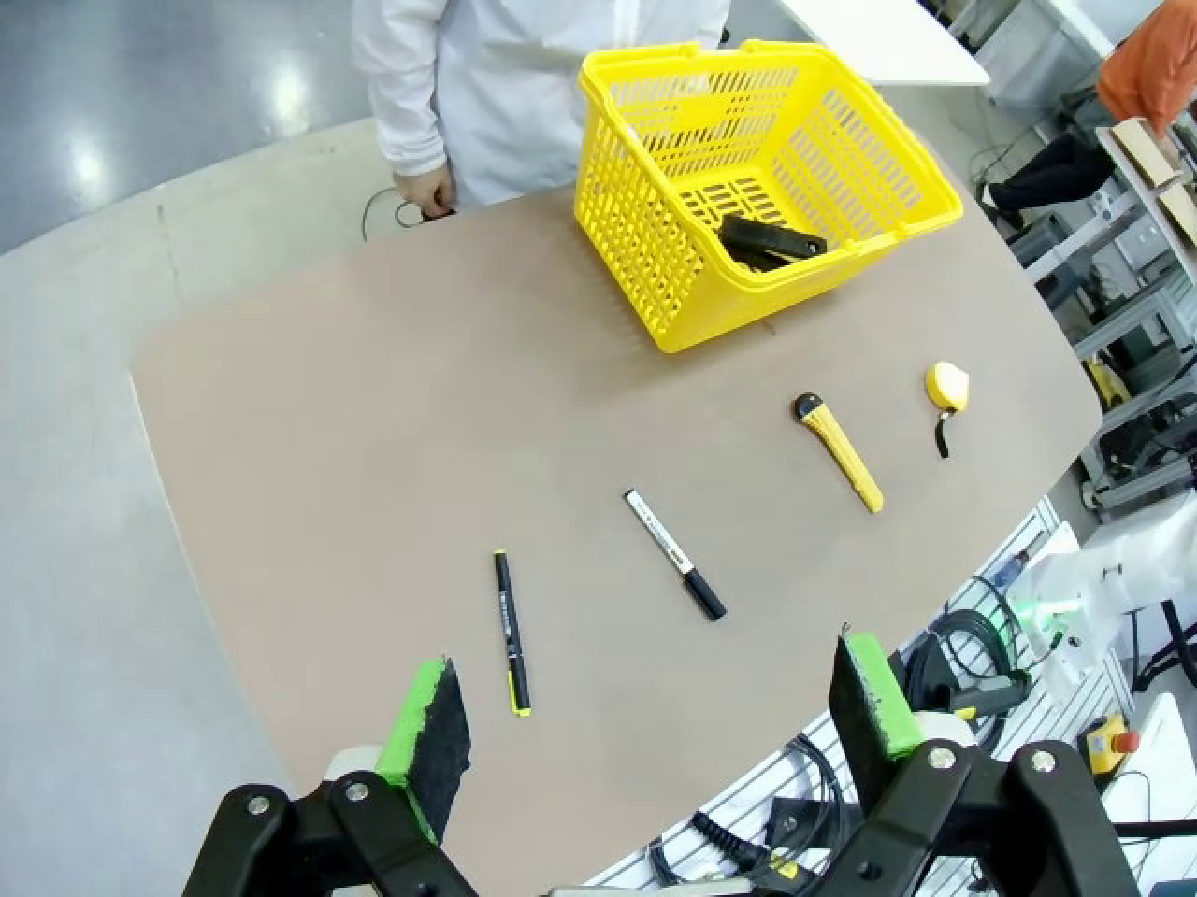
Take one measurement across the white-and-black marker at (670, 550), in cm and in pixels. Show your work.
Physical size ~ 13.8 cm
Edges: (627, 491), (720, 618)
Size in the image = sqrt((720 - 627)**2 + (618 - 491)**2) = 157 px
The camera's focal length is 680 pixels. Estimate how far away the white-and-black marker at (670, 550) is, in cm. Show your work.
Depth = focal length * physical size / size in the image = 680 * 13.8 / 157 = 59.8 cm
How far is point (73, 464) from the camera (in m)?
1.19
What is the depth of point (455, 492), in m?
0.55
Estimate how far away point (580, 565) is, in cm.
56.2
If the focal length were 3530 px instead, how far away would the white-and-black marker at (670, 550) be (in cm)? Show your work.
Depth = focal length * physical size / size in the image = 3530 * 13.8 / 157 = 310.3 cm
